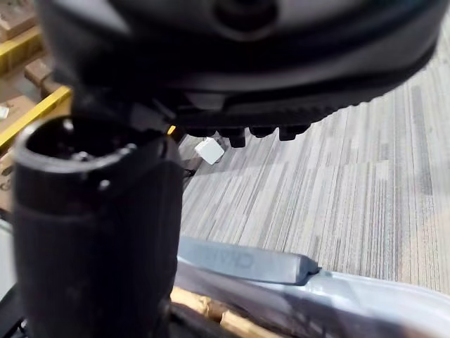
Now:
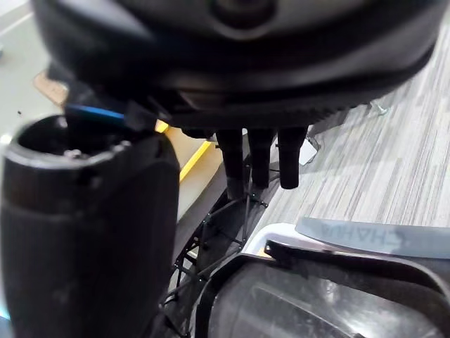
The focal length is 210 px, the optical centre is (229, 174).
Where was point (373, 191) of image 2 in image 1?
[266, 190]
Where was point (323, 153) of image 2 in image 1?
[230, 154]
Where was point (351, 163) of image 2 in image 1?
[251, 164]
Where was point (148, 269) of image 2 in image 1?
on the gripper
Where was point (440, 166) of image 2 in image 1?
[312, 170]
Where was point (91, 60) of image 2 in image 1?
on the gripper
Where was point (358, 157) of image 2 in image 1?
[257, 159]
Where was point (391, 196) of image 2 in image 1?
[279, 195]
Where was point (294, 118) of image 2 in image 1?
on the gripper
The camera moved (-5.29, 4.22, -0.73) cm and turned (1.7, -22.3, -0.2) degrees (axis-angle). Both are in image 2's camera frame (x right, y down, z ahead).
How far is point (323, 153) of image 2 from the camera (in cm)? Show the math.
Same point in image 1: (230, 154)
Lens distortion: small
Corrected for the turn = (230, 154) rotated by (-1.7, 22.3, 0.2) degrees = (316, 159)
Disparity in x = 316 - 323 = -7 px, too small to triangulate
Depth by eye ≈ 150.4 cm
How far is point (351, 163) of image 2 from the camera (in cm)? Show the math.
Same point in image 1: (251, 164)
Lens distortion: small
Corrected for the turn = (251, 164) rotated by (-1.7, 22.3, 0.2) degrees = (342, 170)
Disparity in x = 342 - 351 = -9 px, too small to triangulate
Depth by eye ≈ 120.3 cm
